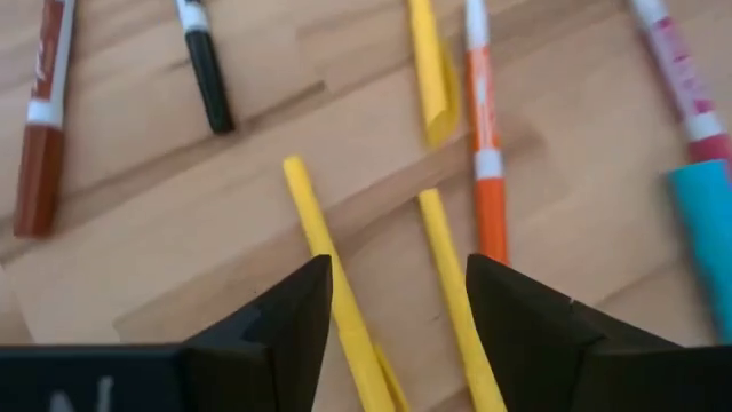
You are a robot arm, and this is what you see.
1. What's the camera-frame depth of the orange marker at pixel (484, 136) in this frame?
16.2 centimeters
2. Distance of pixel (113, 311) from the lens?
15.1 centimeters
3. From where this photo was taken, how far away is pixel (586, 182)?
17.1 centimeters
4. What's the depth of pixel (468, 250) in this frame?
16.3 centimeters
